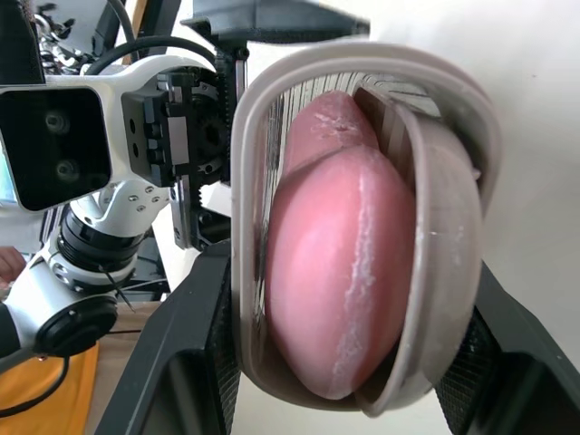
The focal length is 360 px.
**The soap — real length? Give it in inches. Return JSON.**
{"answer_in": 2.3}

**Estimate the distance between the camera and the soap. Give it in inches. Return JSON.**
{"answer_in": 2.1}

**Width across the soap, please. Give it in inches. Return JSON.**
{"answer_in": 1.0}

